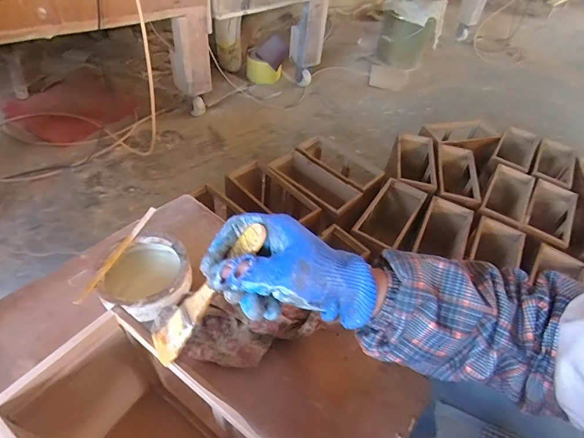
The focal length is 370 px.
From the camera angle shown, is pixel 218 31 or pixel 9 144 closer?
pixel 9 144

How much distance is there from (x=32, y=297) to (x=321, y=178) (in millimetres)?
796

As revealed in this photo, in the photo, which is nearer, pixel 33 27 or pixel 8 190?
pixel 33 27

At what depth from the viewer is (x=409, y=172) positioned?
4.494 ft

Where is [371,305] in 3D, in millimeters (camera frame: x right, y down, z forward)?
(69, 75, 320)

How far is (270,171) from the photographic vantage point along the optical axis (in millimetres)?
1133

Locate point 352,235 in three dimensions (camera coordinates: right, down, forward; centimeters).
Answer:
(16.0, 4.4, 97.7)

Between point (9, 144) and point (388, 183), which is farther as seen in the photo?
point (9, 144)

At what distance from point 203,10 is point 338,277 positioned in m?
1.29

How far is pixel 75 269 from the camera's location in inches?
25.05

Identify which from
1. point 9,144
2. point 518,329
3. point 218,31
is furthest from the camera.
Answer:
point 218,31

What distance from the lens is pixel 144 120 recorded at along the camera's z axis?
152.8 cm

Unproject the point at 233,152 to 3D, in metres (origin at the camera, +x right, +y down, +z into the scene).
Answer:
(-0.241, -0.279, 1.569)

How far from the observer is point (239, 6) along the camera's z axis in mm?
1347

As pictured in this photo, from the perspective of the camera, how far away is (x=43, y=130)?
4.872 ft

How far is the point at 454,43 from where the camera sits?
6.560 ft

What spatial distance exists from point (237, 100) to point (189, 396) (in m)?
1.39

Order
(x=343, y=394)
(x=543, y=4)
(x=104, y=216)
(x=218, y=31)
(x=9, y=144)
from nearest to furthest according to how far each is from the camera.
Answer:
(x=343, y=394) → (x=104, y=216) → (x=9, y=144) → (x=218, y=31) → (x=543, y=4)

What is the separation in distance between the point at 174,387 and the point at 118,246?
223 millimetres

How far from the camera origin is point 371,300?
318 millimetres

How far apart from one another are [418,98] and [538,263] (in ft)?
3.50

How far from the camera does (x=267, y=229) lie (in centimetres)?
31.8

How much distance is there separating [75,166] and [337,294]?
4.418 feet
